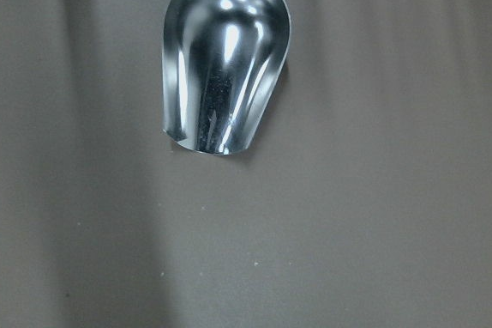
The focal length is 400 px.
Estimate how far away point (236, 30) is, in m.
0.304
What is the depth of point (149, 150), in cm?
33.0
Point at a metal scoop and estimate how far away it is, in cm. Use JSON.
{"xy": [226, 33], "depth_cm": 30.4}
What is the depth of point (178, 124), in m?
0.311
